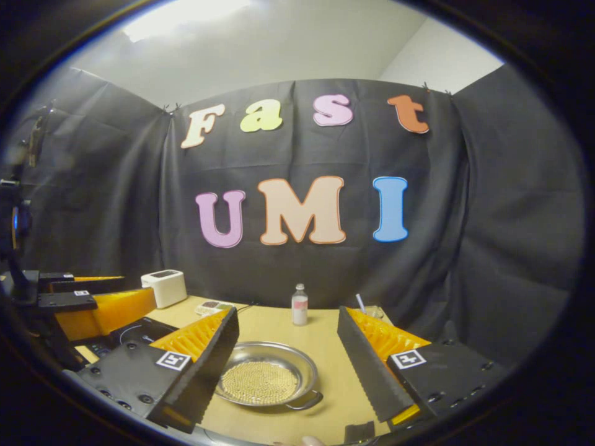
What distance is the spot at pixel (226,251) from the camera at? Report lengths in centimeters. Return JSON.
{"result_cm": 91.5}
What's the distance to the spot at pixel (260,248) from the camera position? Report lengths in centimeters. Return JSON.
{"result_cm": 89.3}
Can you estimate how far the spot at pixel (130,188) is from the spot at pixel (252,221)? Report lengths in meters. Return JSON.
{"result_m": 0.748}
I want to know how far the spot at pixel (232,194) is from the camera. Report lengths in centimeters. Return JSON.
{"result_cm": 90.1}
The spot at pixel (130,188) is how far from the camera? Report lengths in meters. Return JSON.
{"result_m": 0.792}
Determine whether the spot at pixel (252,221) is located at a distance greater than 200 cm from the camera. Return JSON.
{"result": false}
